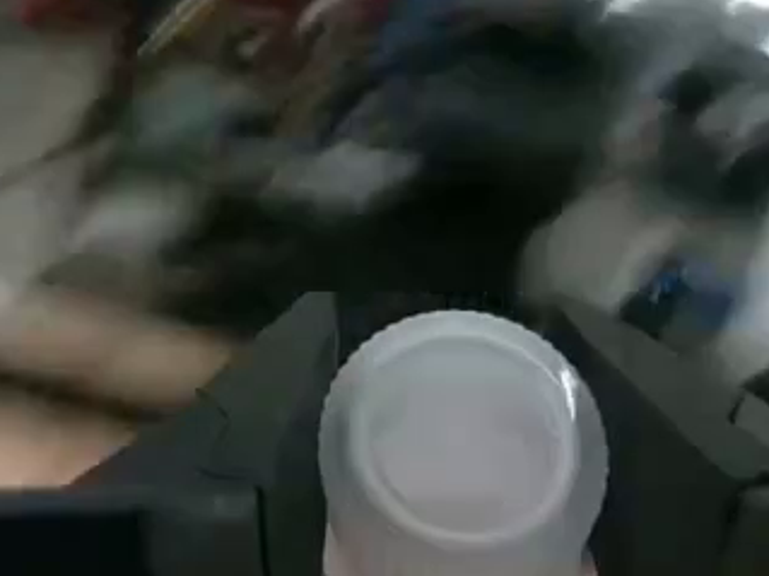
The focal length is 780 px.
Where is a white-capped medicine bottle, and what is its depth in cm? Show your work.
Location: (461, 451)
Edge pixels: (321, 465), (606, 465)
Apparent size = 606 - 321 = 285 px
Real size ≈ 3.0 cm
Depth = focal length · real size / apparent size = 780 · 3.0 / 285 = 8.2 cm
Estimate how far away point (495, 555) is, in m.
0.076
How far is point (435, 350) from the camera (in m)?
0.087
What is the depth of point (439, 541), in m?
0.076
